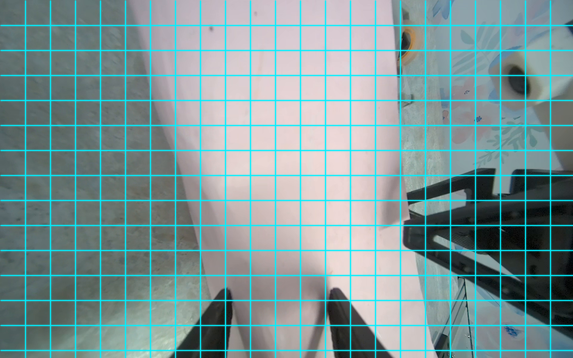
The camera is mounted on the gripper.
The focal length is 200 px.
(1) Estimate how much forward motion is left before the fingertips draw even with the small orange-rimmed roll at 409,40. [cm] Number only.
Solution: 21.7
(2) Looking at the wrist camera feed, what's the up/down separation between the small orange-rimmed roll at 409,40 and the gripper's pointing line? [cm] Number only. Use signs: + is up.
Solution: 12.2
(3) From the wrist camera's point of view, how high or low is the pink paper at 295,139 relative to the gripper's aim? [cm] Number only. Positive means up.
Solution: 6.9
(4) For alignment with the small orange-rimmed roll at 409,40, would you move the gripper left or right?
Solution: right
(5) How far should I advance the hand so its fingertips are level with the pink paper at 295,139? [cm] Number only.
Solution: 0.8
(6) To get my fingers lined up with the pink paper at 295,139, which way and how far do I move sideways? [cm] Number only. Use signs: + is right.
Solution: 0.5
